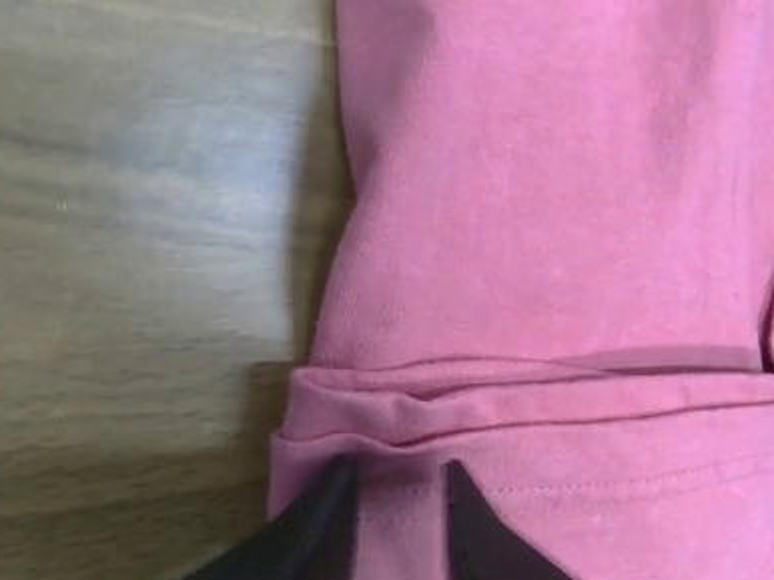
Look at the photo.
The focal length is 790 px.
Compute the distance from the fingertips to the pink cloth at (658, 123). Answer in centimeters. Tell me briefly.
My estimate: 10.0 cm.

